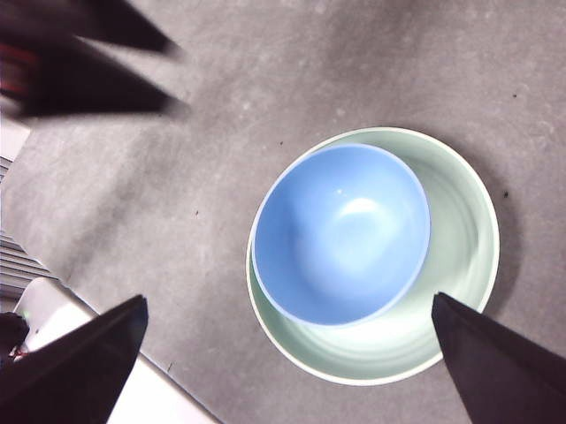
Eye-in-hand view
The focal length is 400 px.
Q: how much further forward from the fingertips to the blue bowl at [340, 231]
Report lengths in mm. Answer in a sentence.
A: In the gripper's forward direction, the gap from the tips to the blue bowl at [340, 231] measures 209 mm.
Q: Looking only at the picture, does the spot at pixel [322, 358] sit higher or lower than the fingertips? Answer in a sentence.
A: The spot at pixel [322, 358] is lower in the picture.
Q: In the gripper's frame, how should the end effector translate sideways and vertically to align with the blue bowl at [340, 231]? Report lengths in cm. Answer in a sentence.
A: The sideways and vertical offset from the gripper's axis to the blue bowl at [340, 231] is 4.3 cm right and 6.9 cm down.
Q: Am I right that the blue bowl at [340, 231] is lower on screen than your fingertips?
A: No.
